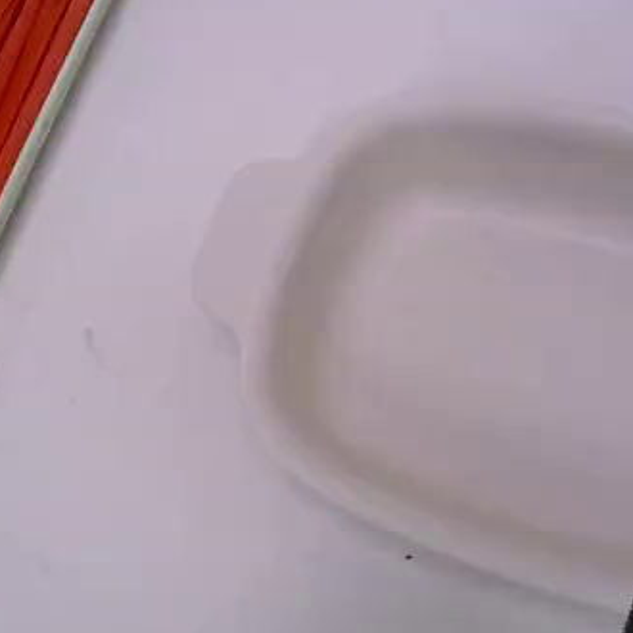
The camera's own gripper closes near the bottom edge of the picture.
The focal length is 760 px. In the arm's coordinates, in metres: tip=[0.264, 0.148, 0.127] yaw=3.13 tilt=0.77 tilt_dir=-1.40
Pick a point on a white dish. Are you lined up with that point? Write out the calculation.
White dish: pixel (564, 348)
Spot straight below the gripper: (358, 608)
Offset right in the image ~ 0.073 m
Offset up in the image ~ 0.084 m
Image right, in the arm's axes = (cos(yaw), sin(yaw)) = (cos(3.13), sin(3.13)) = (-1.000, 0.012)
Image up, in the arm's axes = (-sin(yaw), cos(yaw)) = (-0.012, -1.000)
Move = offset right * image right + offset up * image up = 0.073 * (-1.000, 0.012) + 0.084 * (-0.012, -1.000) = (-0.074, -0.083) m
Target = tip + move = (0.264, 0.148) + (-0.074, -0.083) = (0.190, 0.065) m
Distance to move = sqrt((-0.074)**2 + (-0.083)**2) = 0.111 m
Lined up (within 0.02 m)? 0.111 >= 0.02, so no
